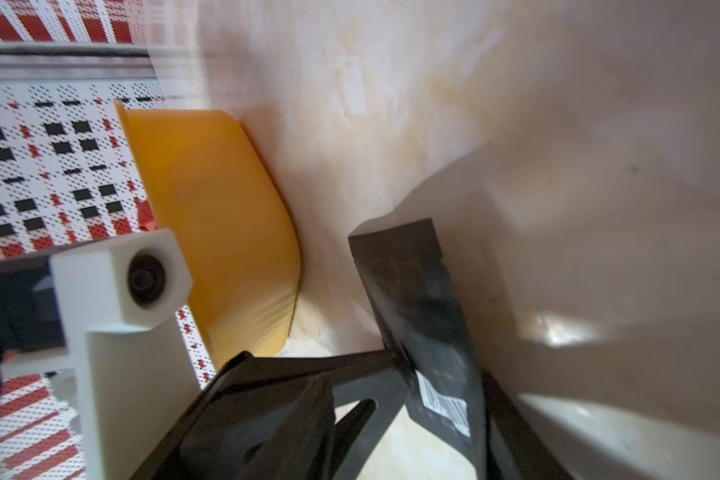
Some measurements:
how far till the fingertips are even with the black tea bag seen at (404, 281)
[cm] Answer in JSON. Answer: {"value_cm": 2.7}
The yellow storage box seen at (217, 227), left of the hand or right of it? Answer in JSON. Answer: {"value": "left"}
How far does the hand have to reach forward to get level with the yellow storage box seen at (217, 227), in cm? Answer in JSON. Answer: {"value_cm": 8.1}
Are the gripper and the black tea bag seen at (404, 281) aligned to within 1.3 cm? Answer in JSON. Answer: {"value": false}
